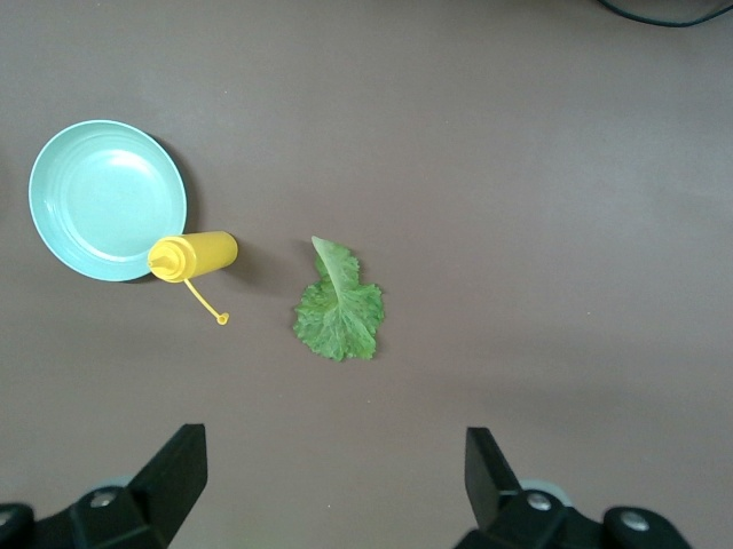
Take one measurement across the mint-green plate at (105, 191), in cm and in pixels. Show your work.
Actual span ≈ 19.7 cm
Opposite edges: (57, 256), (153, 139)
Span in the image = √((153 - 57)² + (256 - 139)²) = 151 px
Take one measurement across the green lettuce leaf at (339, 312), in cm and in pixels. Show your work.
Actual span ≈ 14.0 cm
Opposite edges: (329, 357), (353, 256)
Span in the image = √((353 - 329)² + (357 - 256)²) = 104 px
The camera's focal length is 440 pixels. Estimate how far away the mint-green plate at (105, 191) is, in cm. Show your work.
Depth = focal length · actual span / span in the image = 440 · 19.7 / 151 = 57.4 cm
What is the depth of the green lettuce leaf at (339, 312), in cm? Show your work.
Depth = focal length · actual span / span in the image = 440 · 14.0 / 104 = 59.2 cm
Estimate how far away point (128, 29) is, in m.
0.541
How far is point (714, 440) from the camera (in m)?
0.600
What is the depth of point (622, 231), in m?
0.562
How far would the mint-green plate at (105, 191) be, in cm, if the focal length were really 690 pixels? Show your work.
Depth = focal length · actual span / span in the image = 690 · 19.7 / 151 = 90.0 cm
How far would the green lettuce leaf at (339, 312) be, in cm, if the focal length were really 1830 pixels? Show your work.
Depth = focal length · actual span / span in the image = 1830 · 14.0 / 104 = 246.3 cm
